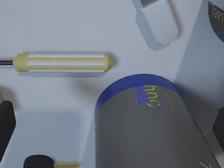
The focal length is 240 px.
How far away from the viewer does the key at (44,165) sit? Report lengths in inches. Reply in plain English.
8.5 inches.

How far away from the viewer does the screwdriver at (52,62) sit? Report lengths in inches. Reply in plain English.
5.9 inches.

How far away from the viewer does the point at (19,32) sit? Report lengths in inches. Reply in plain English.
5.9 inches.

